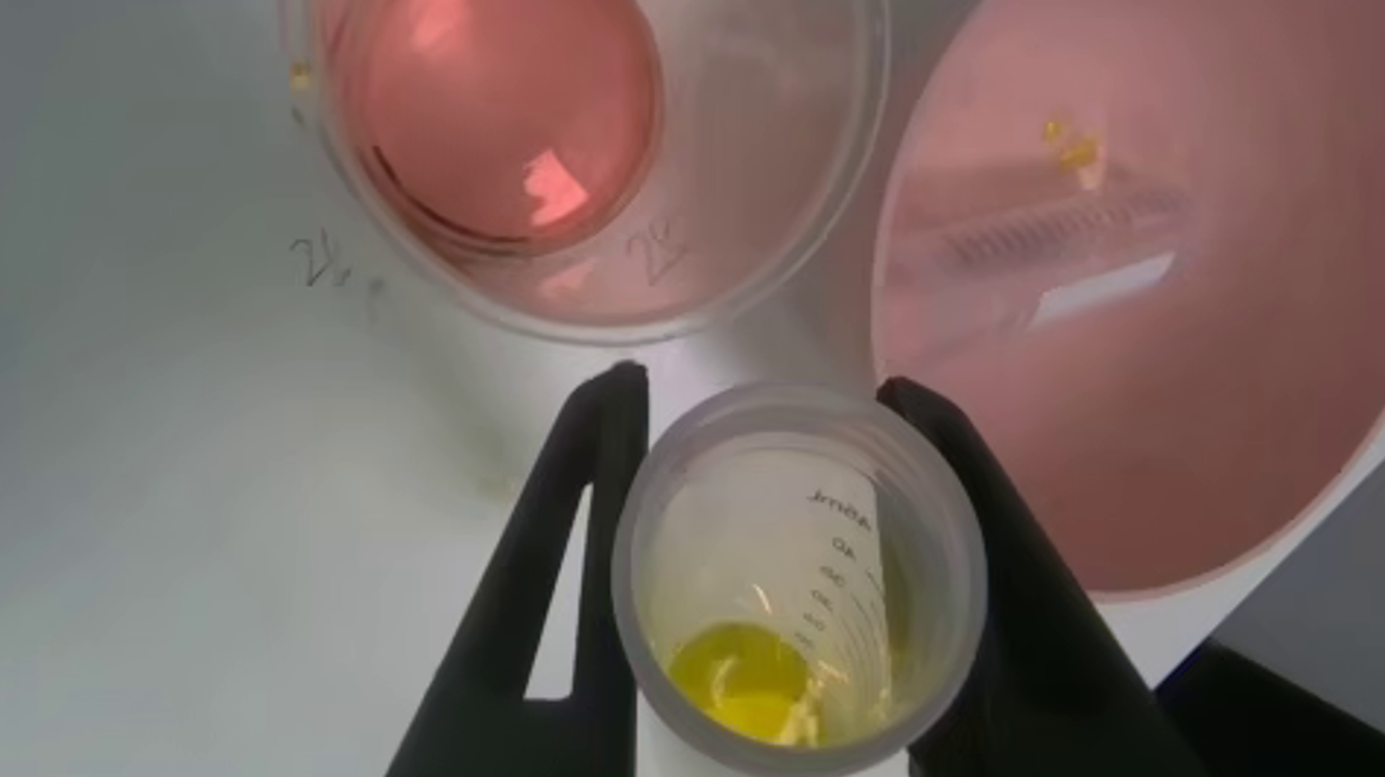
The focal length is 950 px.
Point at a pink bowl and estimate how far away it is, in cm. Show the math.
Pixel: (1208, 33)
Edge pixels: (988, 2), (1381, 422)
Size in the image = sqrt((1381 - 988)^2 + (422 - 2)^2) = 575 px
Actual size: about 13.7 cm
Depth = focal length * actual size / size in the image = 950 * 13.7 / 575 = 22.6 cm
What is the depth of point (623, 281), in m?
0.24
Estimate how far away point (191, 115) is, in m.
0.20
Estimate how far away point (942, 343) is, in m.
0.26
